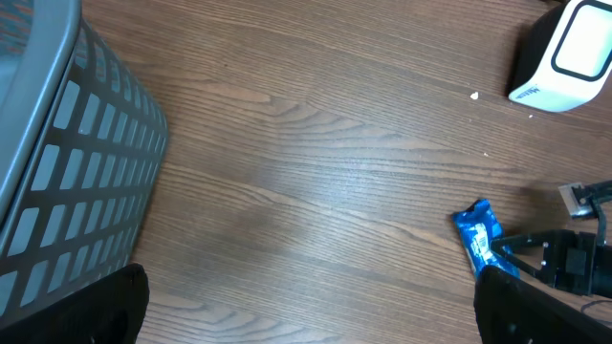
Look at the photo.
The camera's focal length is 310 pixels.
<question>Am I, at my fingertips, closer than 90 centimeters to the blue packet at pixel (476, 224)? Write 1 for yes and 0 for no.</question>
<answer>1</answer>
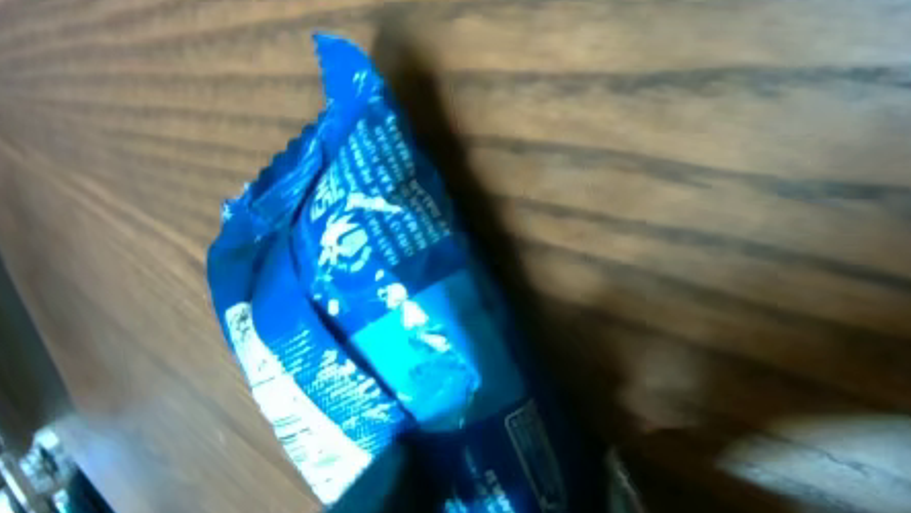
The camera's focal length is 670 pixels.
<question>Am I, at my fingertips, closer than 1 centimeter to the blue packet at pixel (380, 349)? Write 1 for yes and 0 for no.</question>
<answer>0</answer>
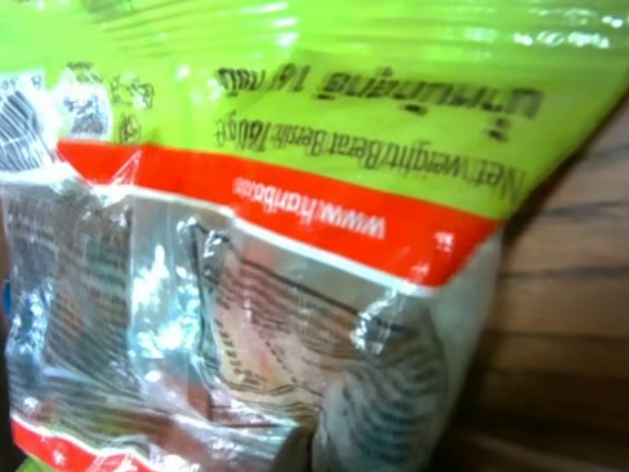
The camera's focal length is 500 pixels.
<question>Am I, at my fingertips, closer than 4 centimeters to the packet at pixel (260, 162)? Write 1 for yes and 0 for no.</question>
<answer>0</answer>
